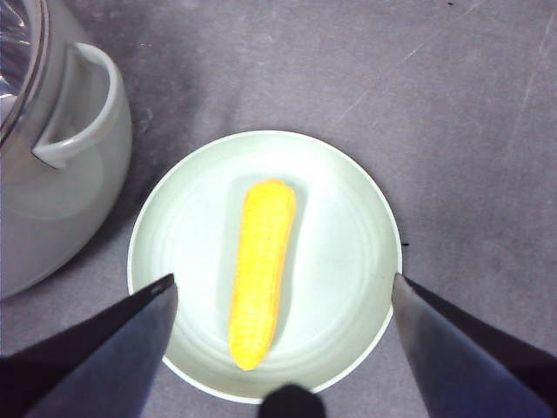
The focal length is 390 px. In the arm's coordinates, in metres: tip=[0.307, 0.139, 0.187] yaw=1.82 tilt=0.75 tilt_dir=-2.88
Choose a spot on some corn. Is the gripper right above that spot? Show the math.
Corn: pixel (270, 204)
Going straight down, the gripper lands at: (284, 326)
Offset right in the image ≈ -0.012 m
Offset up in the image ≈ 0.083 m
Image right, in the arm's axes = (cos(yaw), sin(yaw)) = (cos(1.82), sin(1.82)) = (-0.247, 0.969)
Image up, in the arm's axes = (-sin(yaw), cos(yaw)) = (-0.969, -0.247)
Move = offset right * image right + offset up * image up = -0.012 * (-0.247, 0.969) + 0.083 * (-0.969, -0.247) = (-0.077, -0.032) m
Target = tip + move = (0.307, 0.139) + (-0.077, -0.032) = (0.230, 0.107) m
Length of the move = sqrt((-0.077)^2 + (-0.032)^2) = 0.083 m
Lined up (within 0.02 m)? 0.083 >= 0.02, so no
